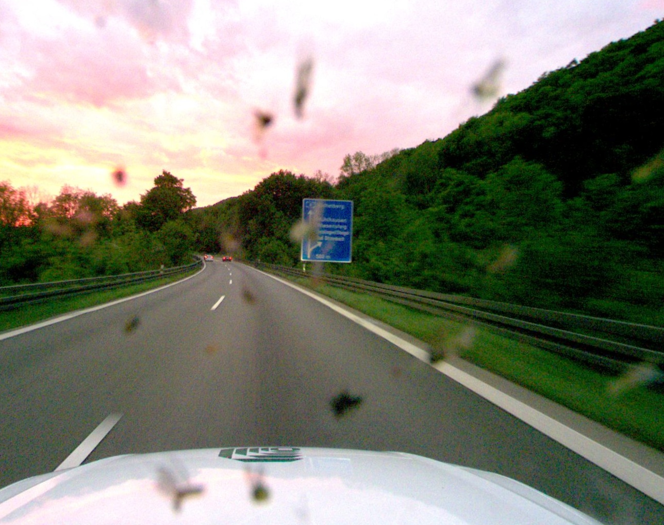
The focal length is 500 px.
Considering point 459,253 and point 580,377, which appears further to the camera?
point 459,253

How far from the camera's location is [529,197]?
123 ft

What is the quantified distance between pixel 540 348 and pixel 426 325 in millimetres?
3359

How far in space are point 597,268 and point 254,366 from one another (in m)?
13.1

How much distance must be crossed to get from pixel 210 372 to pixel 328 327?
17.2 feet

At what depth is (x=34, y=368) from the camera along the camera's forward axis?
6.66m

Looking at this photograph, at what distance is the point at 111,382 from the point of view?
19.6 feet

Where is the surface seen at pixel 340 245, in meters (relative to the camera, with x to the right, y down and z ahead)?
(0.50, -1.54, 45.74)

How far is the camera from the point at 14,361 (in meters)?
7.18

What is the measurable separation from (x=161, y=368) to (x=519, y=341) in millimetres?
5257

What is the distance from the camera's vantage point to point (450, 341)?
9.03 meters

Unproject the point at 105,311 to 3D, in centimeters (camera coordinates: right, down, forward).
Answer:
(-723, 153, 1506)

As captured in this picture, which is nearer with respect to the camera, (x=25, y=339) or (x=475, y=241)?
(x=25, y=339)

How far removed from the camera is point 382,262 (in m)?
43.2

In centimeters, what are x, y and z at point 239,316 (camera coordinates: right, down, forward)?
(-265, 149, 1387)

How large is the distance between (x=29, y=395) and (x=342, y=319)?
28.7 feet

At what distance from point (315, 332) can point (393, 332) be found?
167 centimetres

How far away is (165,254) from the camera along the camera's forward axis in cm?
5667

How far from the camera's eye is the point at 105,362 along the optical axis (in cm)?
726

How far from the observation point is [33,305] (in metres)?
13.3

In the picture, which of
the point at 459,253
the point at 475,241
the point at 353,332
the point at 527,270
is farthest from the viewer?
the point at 475,241

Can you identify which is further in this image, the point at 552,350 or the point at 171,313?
the point at 171,313

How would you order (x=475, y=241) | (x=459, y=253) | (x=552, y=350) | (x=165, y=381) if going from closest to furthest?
(x=165, y=381)
(x=552, y=350)
(x=459, y=253)
(x=475, y=241)
